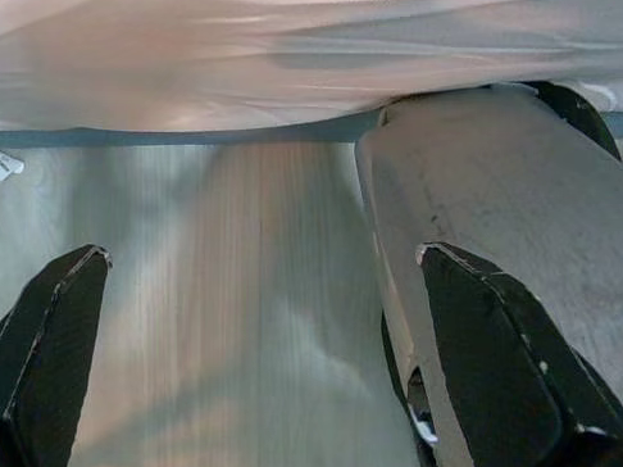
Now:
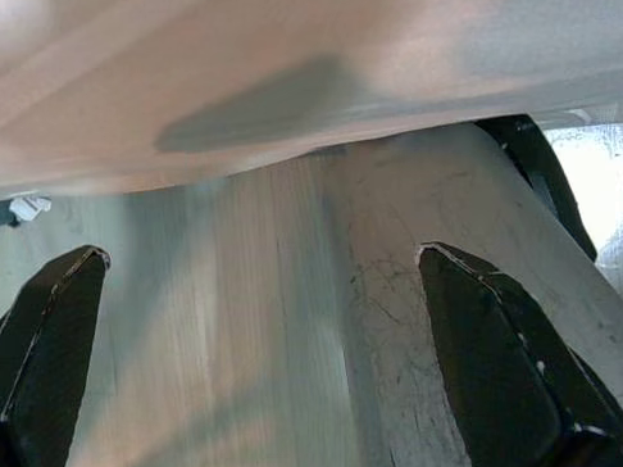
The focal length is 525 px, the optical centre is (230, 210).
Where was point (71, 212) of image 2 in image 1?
[45, 176]
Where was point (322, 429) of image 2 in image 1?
[287, 416]
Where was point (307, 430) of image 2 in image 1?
[272, 416]
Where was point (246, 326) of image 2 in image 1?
[221, 309]
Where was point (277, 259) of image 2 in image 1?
[260, 244]
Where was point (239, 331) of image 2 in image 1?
[212, 314]
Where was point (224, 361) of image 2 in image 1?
[194, 343]
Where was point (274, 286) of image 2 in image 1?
[254, 271]
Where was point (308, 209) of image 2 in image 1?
[296, 197]
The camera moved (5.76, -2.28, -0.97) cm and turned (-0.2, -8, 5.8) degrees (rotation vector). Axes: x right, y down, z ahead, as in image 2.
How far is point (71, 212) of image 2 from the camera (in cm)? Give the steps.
Match in image 1: (45, 176)
Lens distortion: small
Corrected for the turn = (45, 176) rotated by (0.2, 8, -5.8) degrees = (121, 190)
Shift in x = 121 - 71 = 50 px
Pixels from centre = 121 - 230 = -109 px
Depth = (focal length * move right - pixels from centre * move ahead) / shift = (525 * 5.76 - (-109) * (-0.97)) / 50 = (3024 - 105.73) / 50 = 2918.27 / 50 = 58.4 cm
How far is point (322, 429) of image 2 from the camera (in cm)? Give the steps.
Match in image 1: (287, 416)
Lens distortion: small
Corrected for the turn = (287, 416) rotated by (0.2, 8, -5.8) degrees = (384, 409)
Shift in x = 384 - 322 = 62 px
Pixels from centre = 384 - 230 = 154 px
Depth = (focal length * move right - pixels from centre * move ahead) / shift = (525 * 5.76 - 154 * (-0.97)) / 62 = (3024 - (-149.38)) / 62 = 3173.38 / 62 = 51.2 cm
